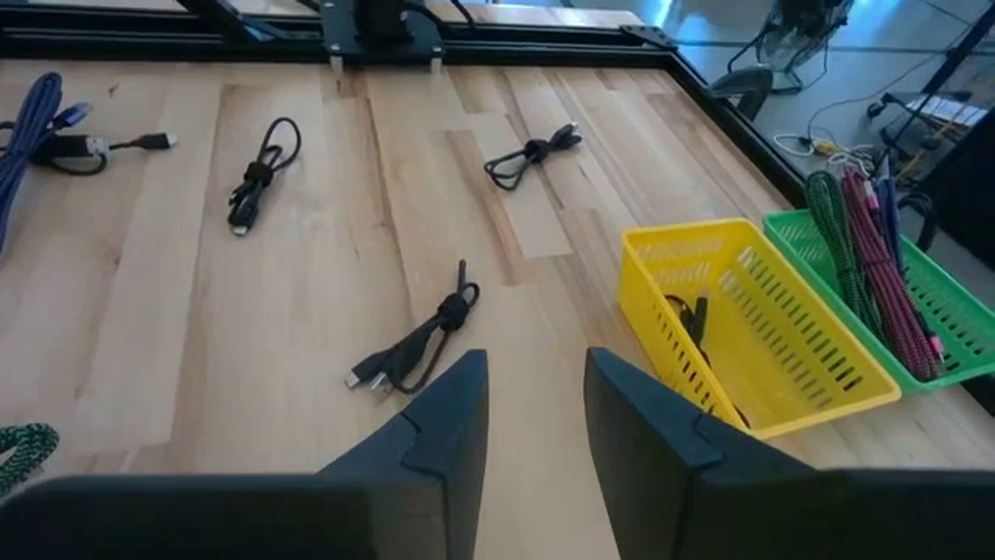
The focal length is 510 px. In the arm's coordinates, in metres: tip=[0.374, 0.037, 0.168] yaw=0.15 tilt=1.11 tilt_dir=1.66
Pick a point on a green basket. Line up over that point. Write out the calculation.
Green basket: at (958, 318)
Where the gripper would land: below the picture
Offset right in the picture ~ 0.340 m
Offset up in the picture ~ 0.164 m
Picture right, in the arm's axes = (cos(yaw), sin(yaw)) = (cos(0.15), sin(0.15)) = (0.989, 0.149)
Picture up, in the arm's axes = (-sin(yaw), cos(yaw)) = (-0.149, 0.989)
Move = offset right * picture right + offset up * picture up = 0.340 * (0.989, 0.149) + 0.164 * (-0.149, 0.989) = (0.312, 0.213) m
New position = tip + move = (0.374, 0.037) + (0.312, 0.213) = (0.686, 0.250) m
Length of the move = sqrt(0.312**2 + 0.213**2) = 0.378 m
Lined up before the move (within 0.02 m)? 0.378 >= 0.02, so no
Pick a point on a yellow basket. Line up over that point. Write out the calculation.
Yellow basket: at (793, 375)
Where the gripper would land: below the picture
Offset right in the picture ~ 0.216 m
Offset up in the picture ~ 0.125 m
Picture right, in the arm's axes = (cos(yaw), sin(yaw)) = (cos(0.15), sin(0.15)) = (0.989, 0.149)
Picture up, in the arm's axes = (-sin(yaw), cos(yaw)) = (-0.149, 0.989)
Move = offset right * picture right + offset up * picture up = 0.216 * (0.989, 0.149) + 0.125 * (-0.149, 0.989) = (0.195, 0.156) m
New position = tip + move = (0.374, 0.037) + (0.195, 0.156) = (0.569, 0.193) m
Length of the move = sqrt(0.195**2 + 0.156**2) = 0.250 m
Lined up before the move (within 0.02 m)? 0.250 >= 0.02, so no
